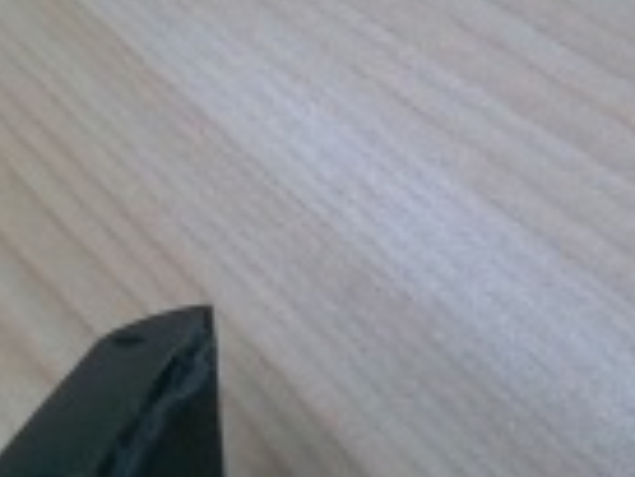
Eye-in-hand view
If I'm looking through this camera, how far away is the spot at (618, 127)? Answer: 13.1 cm.
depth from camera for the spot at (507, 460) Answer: 10.7 cm.
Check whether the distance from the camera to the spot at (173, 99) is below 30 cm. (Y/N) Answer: Y.
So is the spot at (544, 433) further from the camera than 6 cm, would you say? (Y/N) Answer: Y.
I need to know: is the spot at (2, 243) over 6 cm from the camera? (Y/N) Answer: Y.
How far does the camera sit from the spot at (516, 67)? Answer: 13.8 cm.
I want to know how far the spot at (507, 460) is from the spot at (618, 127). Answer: 4.9 cm.
